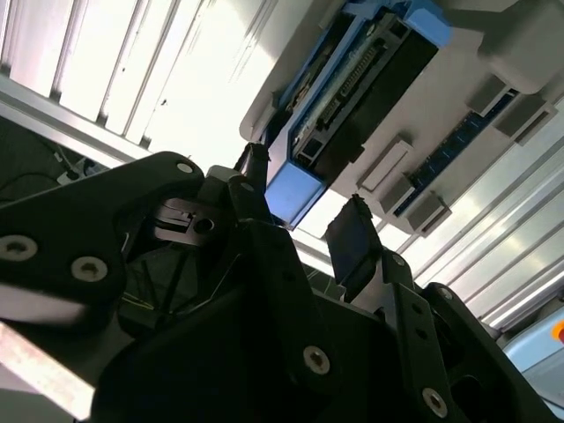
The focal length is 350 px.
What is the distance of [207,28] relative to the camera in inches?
10.40

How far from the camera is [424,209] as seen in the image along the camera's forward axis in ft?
1.080

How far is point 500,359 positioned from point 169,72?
11.19 inches

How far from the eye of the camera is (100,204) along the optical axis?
0.250ft

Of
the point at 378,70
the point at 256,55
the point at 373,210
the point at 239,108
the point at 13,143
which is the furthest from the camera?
the point at 13,143

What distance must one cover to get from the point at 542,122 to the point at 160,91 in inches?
12.07

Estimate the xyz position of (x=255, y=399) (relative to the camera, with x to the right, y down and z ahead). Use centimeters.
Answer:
(-0.4, 3.3, 6.1)

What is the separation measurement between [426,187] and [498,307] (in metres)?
0.234

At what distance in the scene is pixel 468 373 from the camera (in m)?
0.092

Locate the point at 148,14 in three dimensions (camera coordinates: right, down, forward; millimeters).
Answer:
(-99, -146, 259)

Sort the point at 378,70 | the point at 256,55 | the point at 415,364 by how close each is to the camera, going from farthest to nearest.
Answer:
1. the point at 256,55
2. the point at 378,70
3. the point at 415,364

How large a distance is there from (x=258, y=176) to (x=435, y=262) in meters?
0.324

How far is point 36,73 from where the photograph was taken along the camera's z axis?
0.280 meters

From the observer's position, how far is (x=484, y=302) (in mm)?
418

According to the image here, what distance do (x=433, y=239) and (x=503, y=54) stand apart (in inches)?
10.23

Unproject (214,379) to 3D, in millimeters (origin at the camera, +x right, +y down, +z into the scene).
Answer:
(-11, 30, 61)

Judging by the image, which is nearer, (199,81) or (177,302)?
(199,81)

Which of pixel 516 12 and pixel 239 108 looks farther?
pixel 239 108

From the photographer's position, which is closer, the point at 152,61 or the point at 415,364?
the point at 415,364

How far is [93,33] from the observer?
265 millimetres

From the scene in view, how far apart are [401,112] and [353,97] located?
0.170 m

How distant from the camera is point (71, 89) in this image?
0.287 m

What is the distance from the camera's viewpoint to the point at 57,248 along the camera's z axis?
6.2 cm
